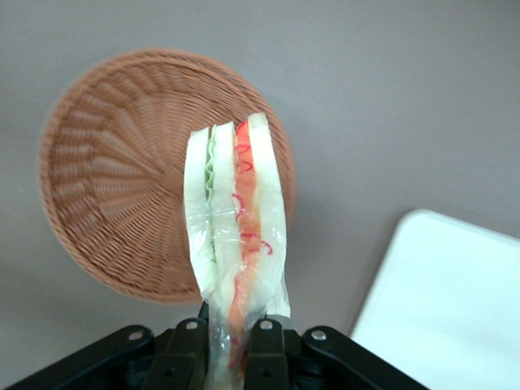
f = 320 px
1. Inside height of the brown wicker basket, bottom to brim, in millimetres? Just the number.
46
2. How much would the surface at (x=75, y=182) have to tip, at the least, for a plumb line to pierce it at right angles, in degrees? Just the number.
56
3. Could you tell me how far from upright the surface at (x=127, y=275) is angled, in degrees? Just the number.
37
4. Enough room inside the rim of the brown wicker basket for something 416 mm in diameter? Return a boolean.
False
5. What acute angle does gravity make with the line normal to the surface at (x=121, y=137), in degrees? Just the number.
1
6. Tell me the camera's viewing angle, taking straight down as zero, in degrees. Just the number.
11
